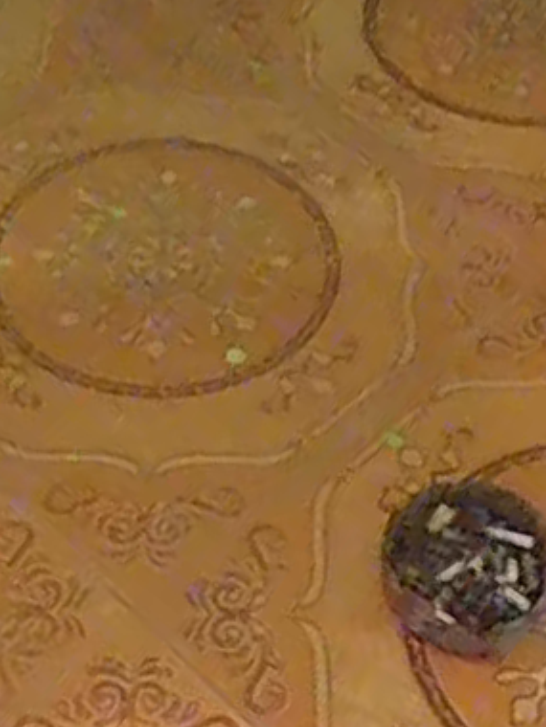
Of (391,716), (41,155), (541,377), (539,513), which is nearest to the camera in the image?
(391,716)

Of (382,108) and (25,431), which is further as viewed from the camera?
(382,108)

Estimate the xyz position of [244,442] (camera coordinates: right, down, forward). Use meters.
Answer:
(-0.019, 0.052, 0.782)

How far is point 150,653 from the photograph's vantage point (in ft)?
2.23

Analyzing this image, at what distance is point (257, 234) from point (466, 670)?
0.36 meters

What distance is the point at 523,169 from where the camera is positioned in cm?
95.7

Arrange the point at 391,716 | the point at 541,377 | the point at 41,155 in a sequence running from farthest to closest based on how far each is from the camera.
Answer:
the point at 41,155 > the point at 541,377 > the point at 391,716

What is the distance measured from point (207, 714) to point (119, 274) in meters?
0.35

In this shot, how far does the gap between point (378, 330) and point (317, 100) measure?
0.27 m

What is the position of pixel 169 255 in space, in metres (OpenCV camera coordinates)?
(-0.075, -0.078, 0.890)

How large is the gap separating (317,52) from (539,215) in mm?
240

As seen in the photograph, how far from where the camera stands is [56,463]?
0.77 metres

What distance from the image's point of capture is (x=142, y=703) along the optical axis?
0.66 metres

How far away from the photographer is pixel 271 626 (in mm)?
697

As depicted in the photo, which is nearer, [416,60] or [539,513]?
[539,513]

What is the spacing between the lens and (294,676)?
67.7 cm

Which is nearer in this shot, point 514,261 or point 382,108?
point 514,261

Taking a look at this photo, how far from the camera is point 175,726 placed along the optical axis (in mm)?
655

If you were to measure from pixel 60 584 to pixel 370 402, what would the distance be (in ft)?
0.78

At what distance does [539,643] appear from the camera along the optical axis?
2.240 ft

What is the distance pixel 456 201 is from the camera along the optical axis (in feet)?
2.96

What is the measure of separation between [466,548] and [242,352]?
0.718ft

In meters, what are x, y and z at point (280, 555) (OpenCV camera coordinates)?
(0.005, 0.118, 0.729)
